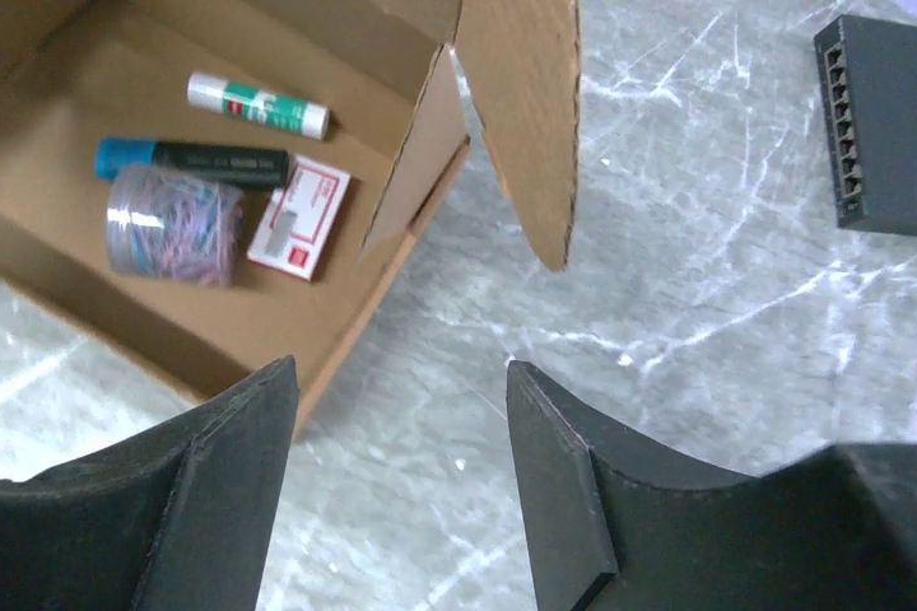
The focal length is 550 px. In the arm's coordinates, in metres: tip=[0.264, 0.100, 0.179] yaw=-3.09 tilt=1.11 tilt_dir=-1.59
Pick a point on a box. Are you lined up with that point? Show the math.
Box: pixel (26, 77)
Spot straight below the gripper: (374, 406)
Gap right in the picture ≈ -0.211 m
Gap up in the picture ≈ 0.190 m
Picture right, in the arm's axes = (cos(yaw), sin(yaw)) = (cos(-3.09), sin(-3.09)) = (-0.999, -0.052)
Picture up, in the arm's axes = (-sin(yaw), cos(yaw)) = (0.052, -0.999)
Move = gap right × picture right + gap up × picture up = -0.211 × (-0.999, -0.052) + 0.190 × (0.052, -0.999) = (0.221, -0.179) m
Target = tip + move = (0.264, 0.100) + (0.221, -0.179) = (0.485, -0.079) m
Distance to move = √(0.221² + (-0.179)²) = 0.284 m
Lined up (within 0.02 m)? 0.284 ≥ 0.02, so no
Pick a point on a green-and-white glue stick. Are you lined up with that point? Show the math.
Green-and-white glue stick: pixel (296, 115)
Spot straight below the gripper: (374, 406)
Gap right in the picture ≈ -0.050 m
Gap up in the picture ≈ 0.168 m
Picture right, in the arm's axes = (cos(yaw), sin(yaw)) = (cos(-3.09), sin(-3.09)) = (-0.999, -0.052)
Picture up, in the arm's axes = (-sin(yaw), cos(yaw)) = (0.052, -0.999)
Move = gap right × picture right + gap up × picture up = -0.050 × (-0.999, -0.052) + 0.168 × (0.052, -0.999) = (0.059, -0.165) m
Target = tip + move = (0.264, 0.100) + (0.059, -0.165) = (0.323, -0.065) m
Distance to move = √(0.059² + (-0.165)²) = 0.175 m
Lined up (within 0.02 m)? 0.175 ≥ 0.02, so no
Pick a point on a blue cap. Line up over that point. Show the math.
Blue cap: pixel (122, 152)
Spot straight below the gripper: (374, 406)
Gap right in the picture ≈ -0.144 m
Gap up in the picture ≈ 0.138 m
Picture right, in the arm's axes = (cos(yaw), sin(yaw)) = (cos(-3.09), sin(-3.09)) = (-0.999, -0.052)
Picture up, in the arm's axes = (-sin(yaw), cos(yaw)) = (0.052, -0.999)
Move = gap right × picture right + gap up × picture up = -0.144 × (-0.999, -0.052) + 0.138 × (0.052, -0.999) = (0.151, -0.130) m
Target = tip + move = (0.264, 0.100) + (0.151, -0.130) = (0.415, -0.030) m
Distance to move = √(0.151² + (-0.130)²) = 0.199 m
Lined up before moving (within 0.02 m)? 0.199 ≥ 0.02, so no
